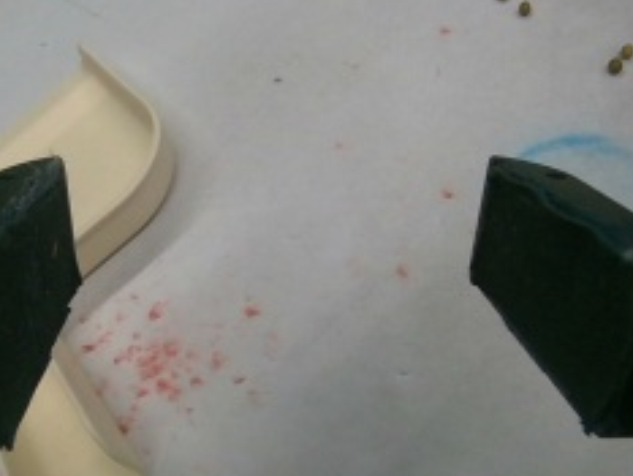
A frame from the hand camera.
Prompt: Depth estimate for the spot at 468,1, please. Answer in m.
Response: 0.226 metres.

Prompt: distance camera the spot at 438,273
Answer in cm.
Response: 17.1 centimetres.

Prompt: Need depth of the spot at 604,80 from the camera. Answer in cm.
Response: 19.3 centimetres.

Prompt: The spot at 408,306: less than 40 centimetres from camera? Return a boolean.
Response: True

